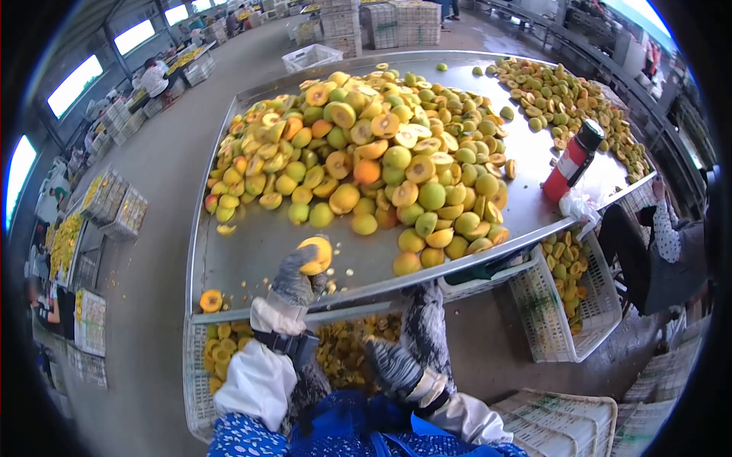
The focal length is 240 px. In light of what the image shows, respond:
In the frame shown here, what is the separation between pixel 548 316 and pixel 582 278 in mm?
331

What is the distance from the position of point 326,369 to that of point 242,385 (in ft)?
1.396

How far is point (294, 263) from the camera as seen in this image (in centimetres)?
33.1

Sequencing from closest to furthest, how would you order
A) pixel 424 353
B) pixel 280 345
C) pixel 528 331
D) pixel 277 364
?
pixel 277 364
pixel 280 345
pixel 424 353
pixel 528 331

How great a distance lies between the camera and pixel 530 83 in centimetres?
78.5

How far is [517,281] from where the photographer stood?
2.575ft

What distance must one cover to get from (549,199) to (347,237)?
607mm

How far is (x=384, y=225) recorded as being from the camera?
0.541 metres

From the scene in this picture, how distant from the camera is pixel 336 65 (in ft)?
3.255

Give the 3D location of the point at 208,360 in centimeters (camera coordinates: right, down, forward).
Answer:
(-54.8, 47.6, 57.9)

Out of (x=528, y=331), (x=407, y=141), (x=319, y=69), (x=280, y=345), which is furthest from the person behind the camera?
(x=319, y=69)

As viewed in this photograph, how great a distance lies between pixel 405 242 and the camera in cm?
50.6

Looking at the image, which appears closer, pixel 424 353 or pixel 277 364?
pixel 277 364

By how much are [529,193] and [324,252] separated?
0.595 m

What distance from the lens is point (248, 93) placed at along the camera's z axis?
100.7 centimetres

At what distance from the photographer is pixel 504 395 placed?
0.603 meters

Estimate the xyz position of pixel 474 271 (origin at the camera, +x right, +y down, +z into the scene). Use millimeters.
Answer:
(307, 132, 599)

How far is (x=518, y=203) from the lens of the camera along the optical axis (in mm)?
552

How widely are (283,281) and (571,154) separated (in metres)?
0.719

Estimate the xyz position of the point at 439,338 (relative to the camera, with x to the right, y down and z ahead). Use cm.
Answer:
(15.4, 23.4, 42.9)

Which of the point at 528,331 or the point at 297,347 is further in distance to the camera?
the point at 528,331

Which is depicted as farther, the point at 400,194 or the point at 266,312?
the point at 400,194

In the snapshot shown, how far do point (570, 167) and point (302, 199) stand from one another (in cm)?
73.3
